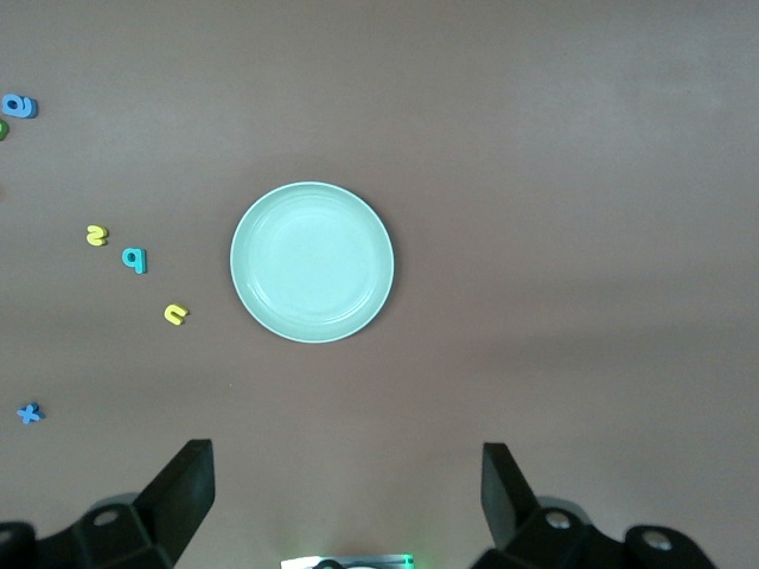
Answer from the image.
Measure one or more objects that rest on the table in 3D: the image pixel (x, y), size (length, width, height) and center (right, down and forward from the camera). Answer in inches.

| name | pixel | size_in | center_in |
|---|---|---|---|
| turquoise plate | [311, 261] | [7.7, 7.7, 0.7] | [-3.2, -1.0, 22.6] |

